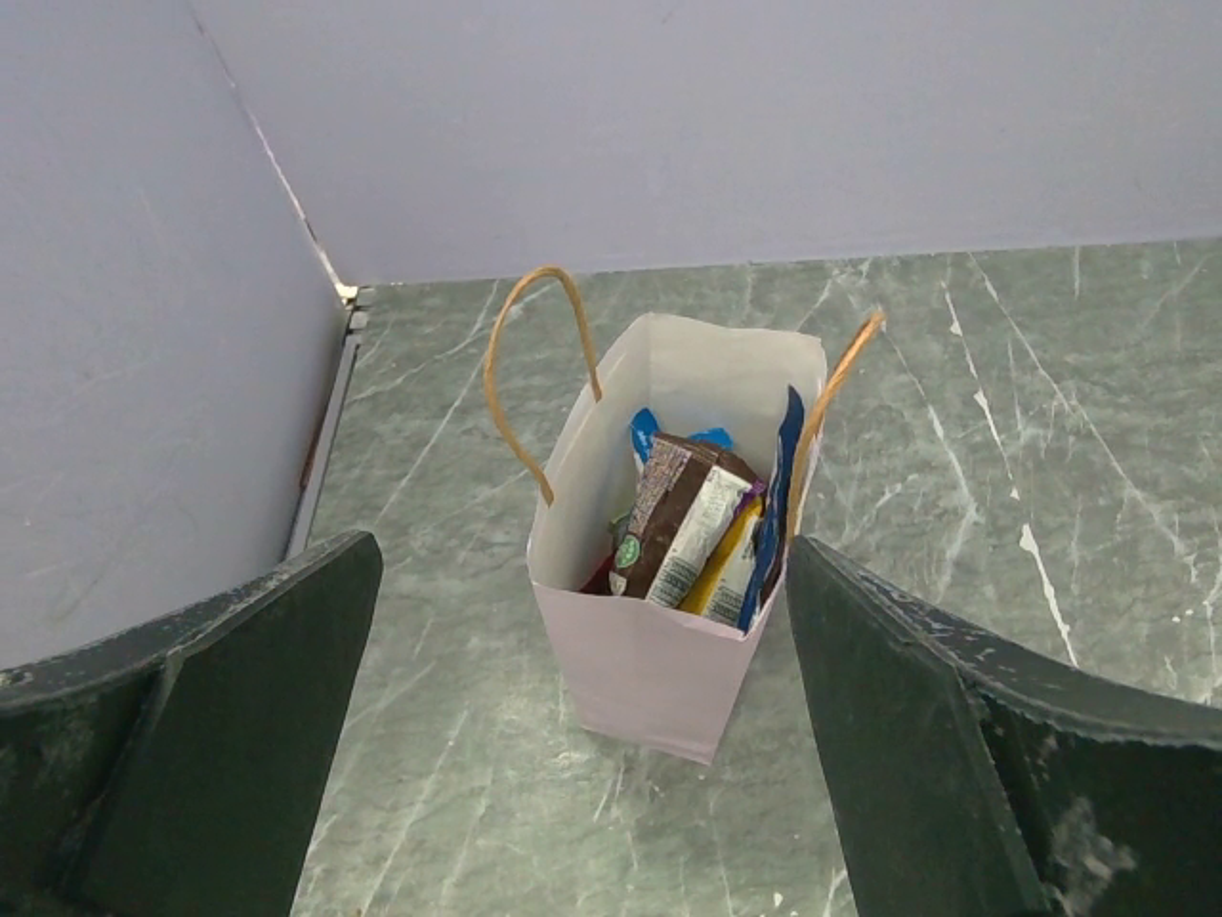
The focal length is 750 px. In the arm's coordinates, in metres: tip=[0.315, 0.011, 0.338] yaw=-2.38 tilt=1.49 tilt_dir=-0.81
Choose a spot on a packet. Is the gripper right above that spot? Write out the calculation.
Packet: pixel (694, 482)
Where the gripper would land: (655, 840)
Error right in the picture ≈ 0.026 m
Error up in the picture ≈ 0.133 m
Picture right, in the arm's axes = (cos(yaw), sin(yaw)) = (cos(-2.38), sin(-2.38)) = (-0.724, -0.690)
Picture up, in the arm's axes = (-sin(yaw), cos(yaw)) = (0.690, -0.724)
Move = error right × picture right + error up × picture up = 0.026 × (-0.724, -0.690) + 0.133 × (0.690, -0.724) = (0.073, -0.114) m
New position = tip + move = (0.315, 0.011) + (0.073, -0.114) = (0.388, -0.103) m
Length of the move = √(0.073² + (-0.114)²) = 0.135 m
Lined up (within 0.02 m)? 0.135 ≥ 0.02, so no
